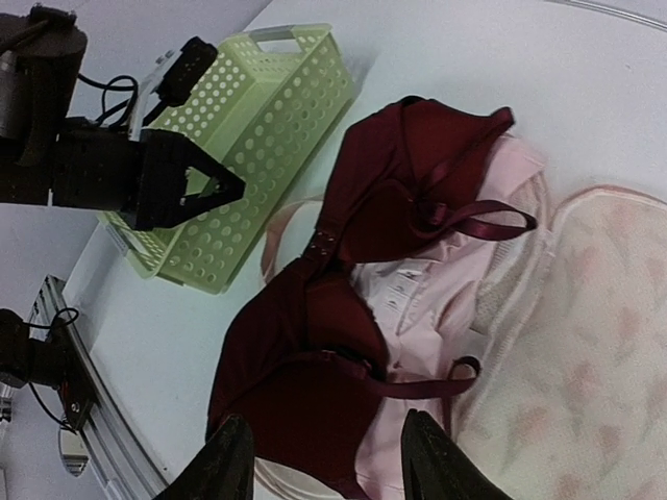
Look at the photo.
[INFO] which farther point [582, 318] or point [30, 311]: Point [30, 311].
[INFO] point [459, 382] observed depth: 0.187m.
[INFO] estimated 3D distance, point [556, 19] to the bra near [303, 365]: 0.457m.
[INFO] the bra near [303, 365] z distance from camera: 0.234m.
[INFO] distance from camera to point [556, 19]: 0.300m.
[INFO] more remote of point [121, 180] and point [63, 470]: Point [63, 470].
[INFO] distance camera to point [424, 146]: 0.254m.
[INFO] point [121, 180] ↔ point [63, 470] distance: 0.454m.
